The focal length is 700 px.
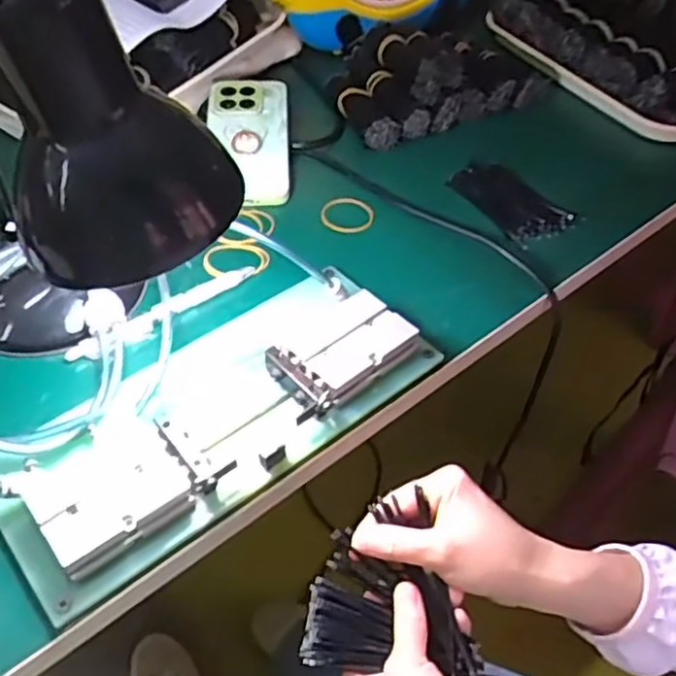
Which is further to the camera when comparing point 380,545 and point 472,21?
point 472,21

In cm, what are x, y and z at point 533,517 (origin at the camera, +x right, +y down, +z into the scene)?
(32.6, 29.9, 116.8)

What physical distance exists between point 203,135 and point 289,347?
159mm

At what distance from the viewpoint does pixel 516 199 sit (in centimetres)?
59.3

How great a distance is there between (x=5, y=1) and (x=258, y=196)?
1.093ft

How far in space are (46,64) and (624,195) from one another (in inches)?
27.24

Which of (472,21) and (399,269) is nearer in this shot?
(399,269)

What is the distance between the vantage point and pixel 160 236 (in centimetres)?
34.0

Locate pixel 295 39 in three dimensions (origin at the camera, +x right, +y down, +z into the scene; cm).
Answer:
(-4.6, -32.5, 76.3)

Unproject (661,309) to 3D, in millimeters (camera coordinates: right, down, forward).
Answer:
(596, -53, 1290)

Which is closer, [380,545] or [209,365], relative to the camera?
[380,545]

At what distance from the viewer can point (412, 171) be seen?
64.2 cm

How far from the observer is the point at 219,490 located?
40.6 cm

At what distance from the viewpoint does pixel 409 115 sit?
2.117 feet

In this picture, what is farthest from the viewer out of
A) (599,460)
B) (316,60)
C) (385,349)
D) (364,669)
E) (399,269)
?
(599,460)

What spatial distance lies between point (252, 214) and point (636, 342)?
993 mm

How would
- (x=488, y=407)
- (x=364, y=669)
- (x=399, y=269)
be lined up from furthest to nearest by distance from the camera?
(x=488, y=407), (x=399, y=269), (x=364, y=669)

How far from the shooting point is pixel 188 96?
668 millimetres

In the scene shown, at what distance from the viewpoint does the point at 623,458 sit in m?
1.001

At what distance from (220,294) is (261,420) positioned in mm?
124

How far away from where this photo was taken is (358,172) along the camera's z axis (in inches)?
25.00

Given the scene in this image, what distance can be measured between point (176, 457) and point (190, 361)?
80mm

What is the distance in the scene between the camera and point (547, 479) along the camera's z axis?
1.194m
